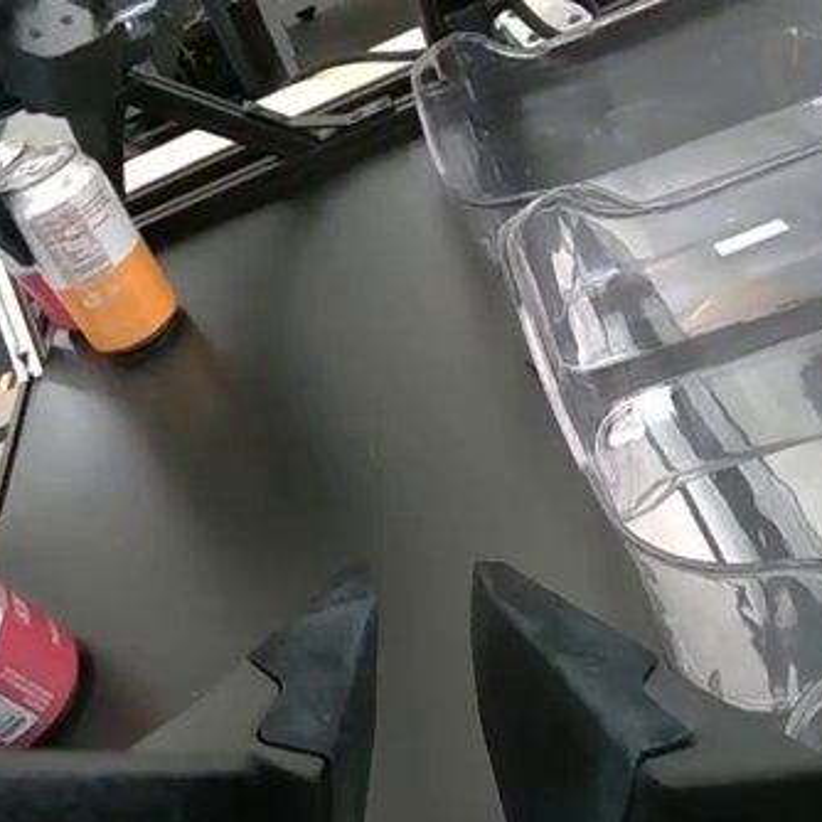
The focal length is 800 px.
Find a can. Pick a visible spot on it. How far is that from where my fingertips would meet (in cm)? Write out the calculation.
Where the fingertips would meet: pixel (425, 586), depth ≈ 10.9 cm
Can: pixel (89, 247), depth ≈ 46.6 cm
Ahead = object depth - fingertip depth = 46.6 - 10.9 = 35.7 cm
Right of the fingertips ≈ -16.2 cm
Down from the fingertips ≈ -13.8 cm
Total distance = √(ahead² + right² + down²) = √(35.7² + (-16.2)² + (-13.8)²) = 41.6 cm
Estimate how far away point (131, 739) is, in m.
0.330
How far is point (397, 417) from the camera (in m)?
0.396
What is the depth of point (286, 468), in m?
0.402
